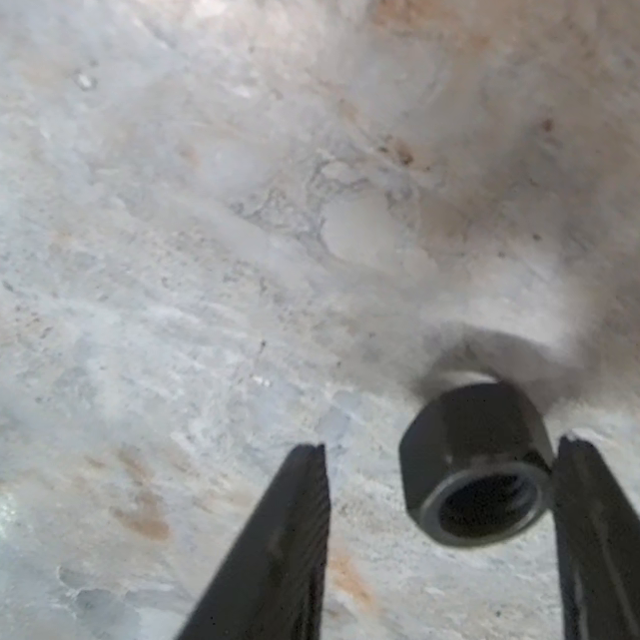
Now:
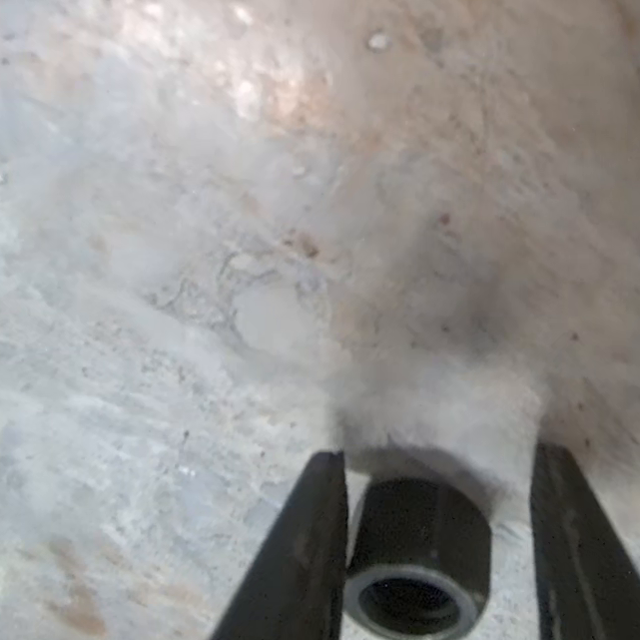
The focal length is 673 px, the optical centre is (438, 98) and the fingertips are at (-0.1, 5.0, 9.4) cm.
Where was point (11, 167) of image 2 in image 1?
[100, 71]
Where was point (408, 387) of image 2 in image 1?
[491, 297]
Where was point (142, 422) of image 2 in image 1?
[219, 333]
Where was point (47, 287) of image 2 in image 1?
[131, 196]
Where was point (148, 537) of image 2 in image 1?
[217, 445]
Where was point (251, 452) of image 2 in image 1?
[327, 362]
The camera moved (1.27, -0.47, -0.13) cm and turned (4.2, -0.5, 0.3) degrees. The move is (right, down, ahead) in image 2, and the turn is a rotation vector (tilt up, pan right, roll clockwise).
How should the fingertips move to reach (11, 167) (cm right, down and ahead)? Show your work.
In image 1: (100, 71)
Lens distortion: small
Without the rotation = (100, 71) rotated by (-4.2, 0.5, -0.3) degrees = (107, 122)
Shift in x = 107 - 11 = 96 px
Pixels from centre = 107 - 438 = -331 px
Depth = (focal length · move right - pixels from centre · move ahead) / shift = (673 · 1.27 - (-331) · (-0.13)) / 96 = (854.71 - 43.03) / 96 = 811.68 / 96 = 8.5 cm
Right of the camera = (x - centre x) · depth / focal length = (11 - 438) · 8.5 / 673 = -5.4 cm
Down from the camera = (y - centre y) · depth / focal length = (167 - 98) · 8.5 / 673 = 0.9 cm
From the fingertips = (right, down, depth) - fingertips = (-5.4, 0.9, 8.5) - (-0.1, 5.0, 9.4) = (-5.3, -4.1, -0.9) cm
Between the fingers? no
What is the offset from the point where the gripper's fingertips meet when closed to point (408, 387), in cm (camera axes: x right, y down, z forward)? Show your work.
In image 1: (491, 297)
Lens distortion: small
Without the rotation = (491, 297) rotated by (-4.2, 0.5, -0.3) degrees = (500, 352)
Shift in x = 500 - 408 = 92 px
Pixels from centre = 500 - 438 = 62 px
Depth = (focal length · move right - pixels from centre · move ahead) / shift = (673 · 1.27 - 62 · (-0.13)) / 92 = (854.71 - (-8.06)) / 92 = 862.77 / 92 = 9.4 cm
Right of the camera ≈ -0.4 cm
Down from the camera ≈ 3.8 cm
From the fingertips = (right, down, depth) - fingertips = (-0.4, 3.8, 9.4) - (-0.1, 5.0, 9.4) = (-0.3, -1.2, 0.0) cm
Between the fingers? maybe
